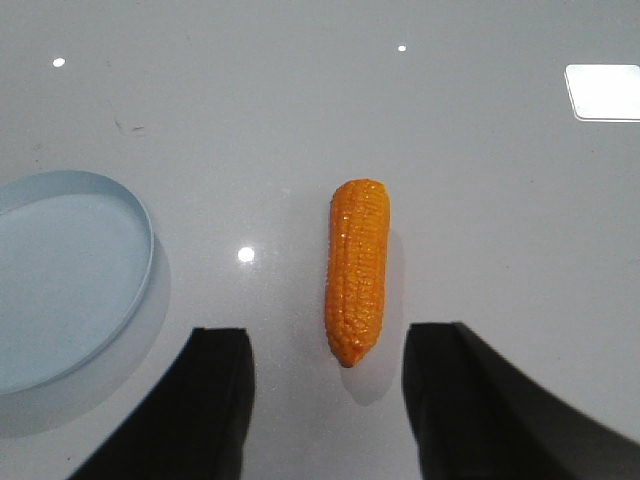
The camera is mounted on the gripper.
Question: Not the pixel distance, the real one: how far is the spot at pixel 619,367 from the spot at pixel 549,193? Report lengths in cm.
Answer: 14.0 centimetres

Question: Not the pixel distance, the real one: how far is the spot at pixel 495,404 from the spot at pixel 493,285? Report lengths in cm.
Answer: 28.6 centimetres

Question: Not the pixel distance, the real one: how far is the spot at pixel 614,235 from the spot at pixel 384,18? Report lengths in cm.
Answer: 32.0 centimetres

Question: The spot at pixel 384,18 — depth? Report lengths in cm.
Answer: 53.3 centimetres

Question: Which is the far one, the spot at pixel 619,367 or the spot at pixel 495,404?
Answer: The spot at pixel 619,367

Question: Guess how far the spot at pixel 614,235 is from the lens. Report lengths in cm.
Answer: 37.0 centimetres

